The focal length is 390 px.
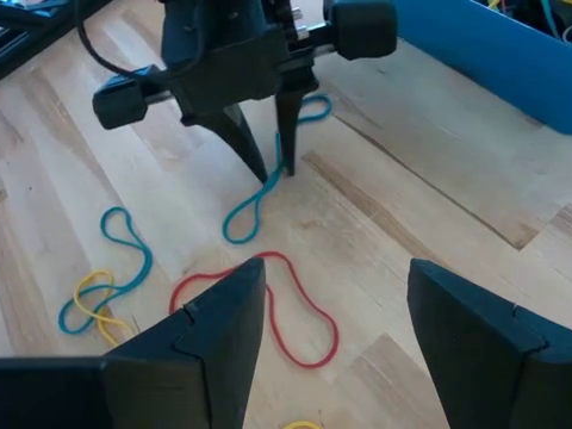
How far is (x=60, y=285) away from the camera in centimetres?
31.1

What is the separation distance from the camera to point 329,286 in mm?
242

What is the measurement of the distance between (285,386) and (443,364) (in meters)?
0.156

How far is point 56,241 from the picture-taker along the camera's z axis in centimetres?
33.6

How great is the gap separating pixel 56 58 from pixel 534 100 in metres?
0.528

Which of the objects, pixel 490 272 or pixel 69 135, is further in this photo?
pixel 69 135

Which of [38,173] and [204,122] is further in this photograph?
[38,173]

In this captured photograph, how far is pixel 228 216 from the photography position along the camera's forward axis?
0.293 metres

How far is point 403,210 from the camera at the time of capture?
25.0 centimetres

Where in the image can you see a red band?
[284, 303]

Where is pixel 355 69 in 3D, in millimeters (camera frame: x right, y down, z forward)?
(59, -122, 324)

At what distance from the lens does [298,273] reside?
0.252 meters

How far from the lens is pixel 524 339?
0.204ft

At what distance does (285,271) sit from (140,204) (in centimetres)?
14.6

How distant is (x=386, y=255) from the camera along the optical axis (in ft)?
0.784

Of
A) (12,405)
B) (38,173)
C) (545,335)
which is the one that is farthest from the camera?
(38,173)

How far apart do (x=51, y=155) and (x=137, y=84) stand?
0.204m

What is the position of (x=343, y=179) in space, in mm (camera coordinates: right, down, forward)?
(41, -25, 276)
